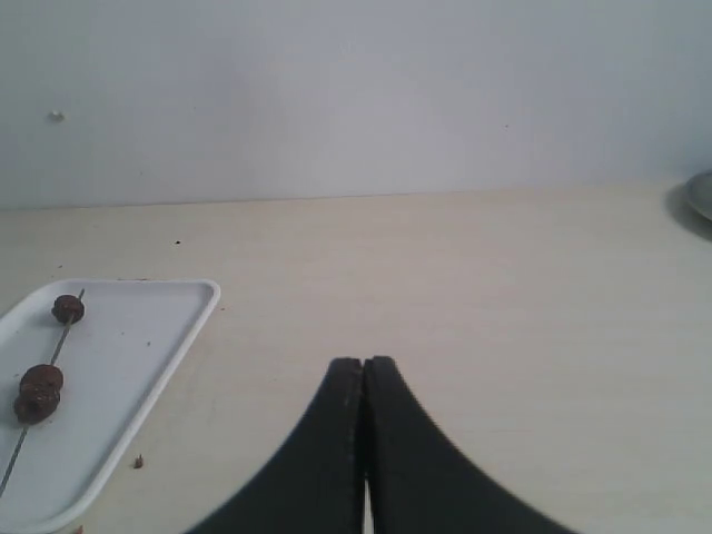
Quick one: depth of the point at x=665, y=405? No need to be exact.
Roughly 0.35 m
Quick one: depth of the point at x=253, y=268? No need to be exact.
Roughly 0.55 m
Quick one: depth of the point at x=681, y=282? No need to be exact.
Roughly 0.47 m
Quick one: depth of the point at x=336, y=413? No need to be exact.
Roughly 0.09 m
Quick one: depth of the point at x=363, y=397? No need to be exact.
Roughly 0.10 m
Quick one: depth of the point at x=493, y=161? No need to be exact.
Roughly 0.65 m
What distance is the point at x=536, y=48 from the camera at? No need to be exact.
Roughly 0.57 m
